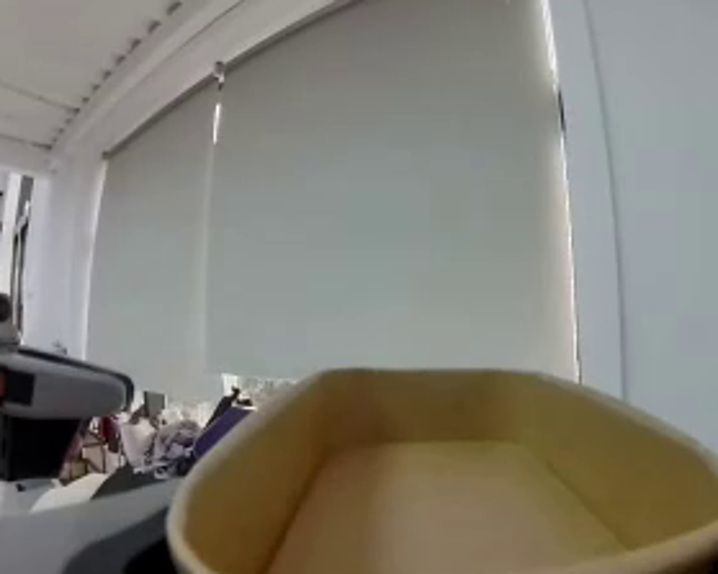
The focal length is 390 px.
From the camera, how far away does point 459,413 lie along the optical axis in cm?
18.6

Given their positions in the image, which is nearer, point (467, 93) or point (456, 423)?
point (456, 423)

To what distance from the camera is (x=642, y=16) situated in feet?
2.281

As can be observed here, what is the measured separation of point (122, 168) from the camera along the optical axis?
2.819m

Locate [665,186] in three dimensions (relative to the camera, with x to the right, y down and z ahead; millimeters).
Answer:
(653, -234, 662)

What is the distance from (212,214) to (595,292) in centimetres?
178.9

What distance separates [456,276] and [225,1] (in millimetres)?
1797

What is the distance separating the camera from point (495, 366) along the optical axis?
3.519ft

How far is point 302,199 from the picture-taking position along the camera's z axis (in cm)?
158.0

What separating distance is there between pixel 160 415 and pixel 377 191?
1884 millimetres

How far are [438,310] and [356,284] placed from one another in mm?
331

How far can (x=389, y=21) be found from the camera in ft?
4.611

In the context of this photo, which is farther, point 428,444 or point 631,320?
point 631,320

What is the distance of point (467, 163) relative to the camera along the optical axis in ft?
3.821

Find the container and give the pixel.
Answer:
(459,544)

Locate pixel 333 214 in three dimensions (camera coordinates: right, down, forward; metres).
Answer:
(-0.099, -0.267, 1.473)

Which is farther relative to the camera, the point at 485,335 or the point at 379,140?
the point at 379,140

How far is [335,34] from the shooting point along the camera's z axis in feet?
5.158
